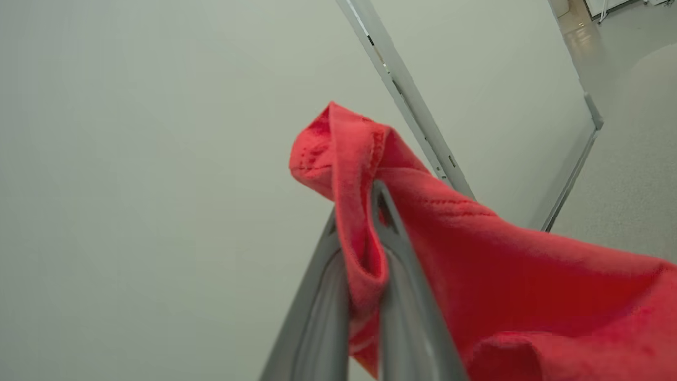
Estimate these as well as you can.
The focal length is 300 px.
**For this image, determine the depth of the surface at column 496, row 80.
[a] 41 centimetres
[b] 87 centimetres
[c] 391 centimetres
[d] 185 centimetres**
[b]

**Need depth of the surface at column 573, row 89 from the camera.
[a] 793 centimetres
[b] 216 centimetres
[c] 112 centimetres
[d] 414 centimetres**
[c]

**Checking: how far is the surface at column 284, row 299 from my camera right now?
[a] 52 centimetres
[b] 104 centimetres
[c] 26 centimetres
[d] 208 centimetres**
[a]

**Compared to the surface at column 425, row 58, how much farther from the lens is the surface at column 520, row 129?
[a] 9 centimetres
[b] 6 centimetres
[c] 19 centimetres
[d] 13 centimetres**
[c]

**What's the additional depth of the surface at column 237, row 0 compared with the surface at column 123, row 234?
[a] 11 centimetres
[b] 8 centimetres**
[b]

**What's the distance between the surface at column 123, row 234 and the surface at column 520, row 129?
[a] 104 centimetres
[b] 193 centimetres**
[a]

